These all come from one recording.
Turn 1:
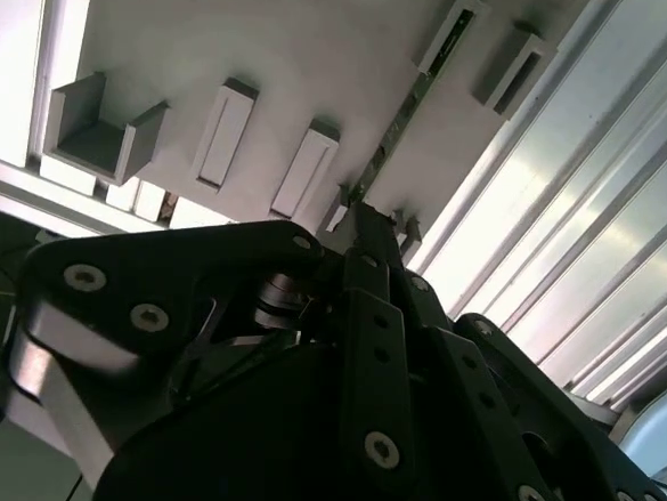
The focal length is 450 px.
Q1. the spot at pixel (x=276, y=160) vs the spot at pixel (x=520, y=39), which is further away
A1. the spot at pixel (x=276, y=160)

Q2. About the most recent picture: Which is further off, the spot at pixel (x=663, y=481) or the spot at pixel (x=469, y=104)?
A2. the spot at pixel (x=663, y=481)

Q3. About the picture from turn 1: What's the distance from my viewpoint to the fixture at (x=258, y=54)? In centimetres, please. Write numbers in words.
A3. twenty-two centimetres

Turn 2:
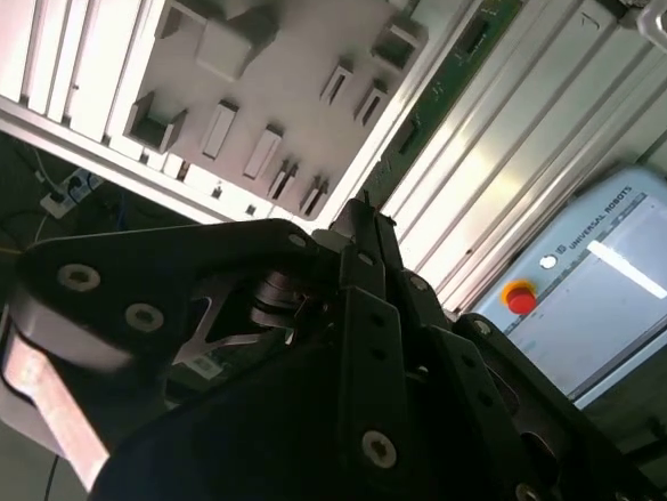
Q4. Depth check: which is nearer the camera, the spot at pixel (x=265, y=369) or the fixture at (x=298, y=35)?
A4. the spot at pixel (x=265, y=369)

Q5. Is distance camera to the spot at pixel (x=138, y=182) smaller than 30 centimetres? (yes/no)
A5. no

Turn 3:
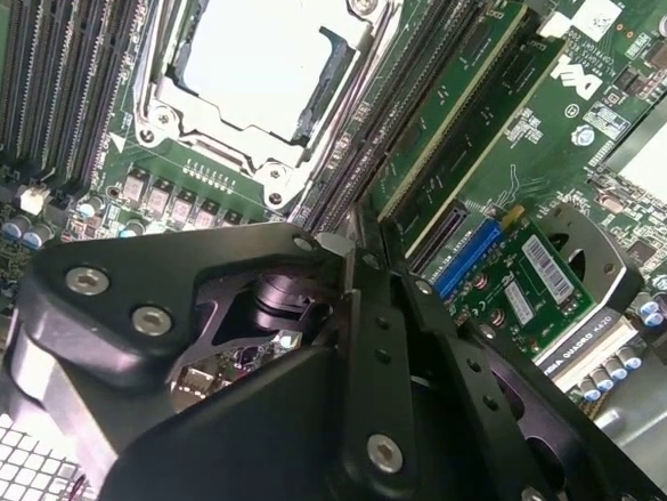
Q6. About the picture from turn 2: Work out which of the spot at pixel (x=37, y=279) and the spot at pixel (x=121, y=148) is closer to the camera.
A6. the spot at pixel (x=37, y=279)

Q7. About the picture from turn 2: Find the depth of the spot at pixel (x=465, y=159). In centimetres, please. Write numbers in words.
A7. forty-five centimetres

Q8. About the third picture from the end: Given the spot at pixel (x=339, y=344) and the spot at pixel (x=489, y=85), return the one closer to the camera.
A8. the spot at pixel (x=339, y=344)

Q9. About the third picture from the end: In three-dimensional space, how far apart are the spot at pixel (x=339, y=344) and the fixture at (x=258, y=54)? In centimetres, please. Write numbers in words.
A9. eighteen centimetres

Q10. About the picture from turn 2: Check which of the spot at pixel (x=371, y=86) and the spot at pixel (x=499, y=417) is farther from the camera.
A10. the spot at pixel (x=371, y=86)

